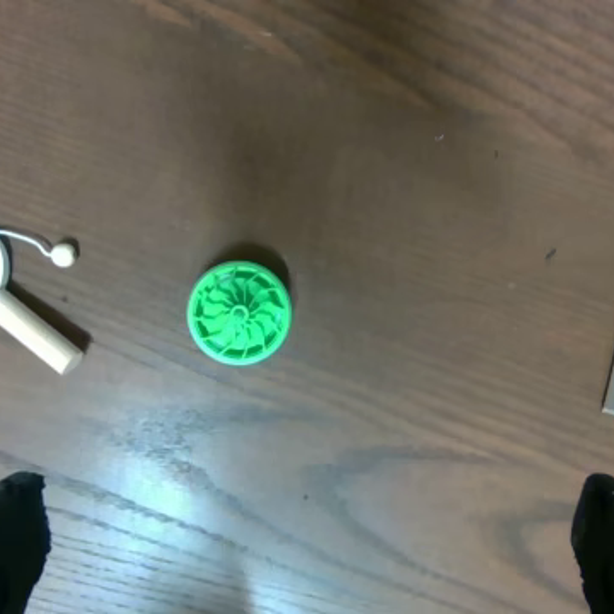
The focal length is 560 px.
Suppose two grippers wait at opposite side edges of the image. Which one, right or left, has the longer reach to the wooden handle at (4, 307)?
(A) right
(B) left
A
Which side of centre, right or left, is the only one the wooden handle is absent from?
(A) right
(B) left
A
